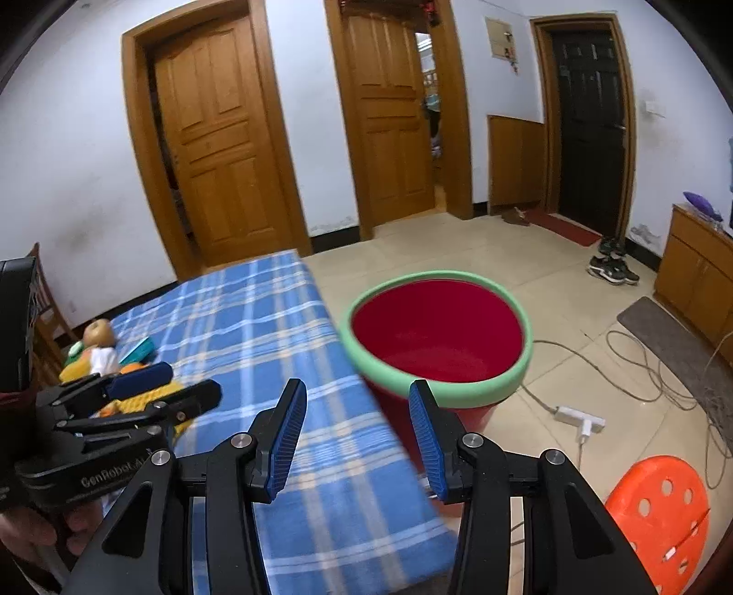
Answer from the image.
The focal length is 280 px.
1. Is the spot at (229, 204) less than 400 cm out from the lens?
Yep
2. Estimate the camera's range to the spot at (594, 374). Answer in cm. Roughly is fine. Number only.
76
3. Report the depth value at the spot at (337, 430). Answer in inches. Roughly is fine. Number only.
9
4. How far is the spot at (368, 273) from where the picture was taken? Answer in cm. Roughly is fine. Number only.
157
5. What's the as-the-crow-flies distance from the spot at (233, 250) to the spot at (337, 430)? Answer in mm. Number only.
2067
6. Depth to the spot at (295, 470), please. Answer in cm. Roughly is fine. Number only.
19
